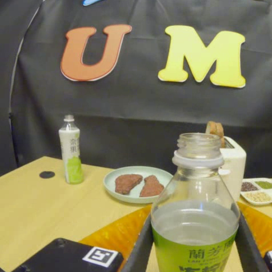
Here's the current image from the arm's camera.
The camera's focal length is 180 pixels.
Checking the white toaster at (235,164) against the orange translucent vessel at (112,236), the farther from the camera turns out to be the white toaster.
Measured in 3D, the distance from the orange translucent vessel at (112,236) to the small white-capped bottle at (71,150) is 42 centimeters.
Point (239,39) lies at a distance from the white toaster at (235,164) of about 60 centimeters.
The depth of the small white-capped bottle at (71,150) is 49 centimeters.
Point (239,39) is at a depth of 56 centimeters.
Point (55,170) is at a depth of 60 centimeters.
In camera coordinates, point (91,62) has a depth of 69 centimeters.
